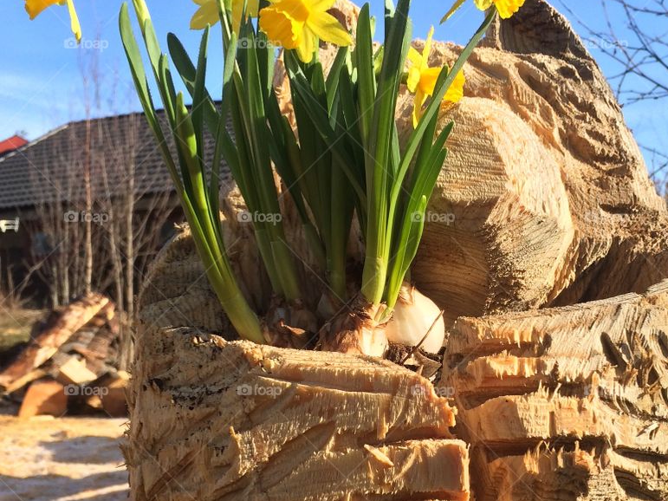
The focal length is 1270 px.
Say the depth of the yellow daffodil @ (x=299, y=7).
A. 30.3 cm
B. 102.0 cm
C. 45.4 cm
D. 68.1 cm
D
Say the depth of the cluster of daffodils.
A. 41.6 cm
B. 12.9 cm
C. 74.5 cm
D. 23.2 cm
C
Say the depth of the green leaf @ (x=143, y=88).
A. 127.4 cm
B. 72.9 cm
B
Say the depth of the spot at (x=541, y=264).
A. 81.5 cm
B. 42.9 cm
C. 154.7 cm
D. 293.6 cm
A
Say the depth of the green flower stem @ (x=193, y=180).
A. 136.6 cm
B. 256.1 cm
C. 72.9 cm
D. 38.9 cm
C
